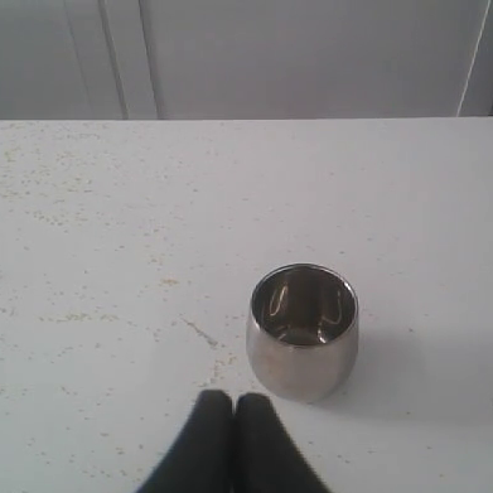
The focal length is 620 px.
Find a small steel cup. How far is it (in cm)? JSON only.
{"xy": [304, 308], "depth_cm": 44.2}
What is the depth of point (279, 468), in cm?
8.8
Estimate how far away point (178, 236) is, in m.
0.55
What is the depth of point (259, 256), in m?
0.53
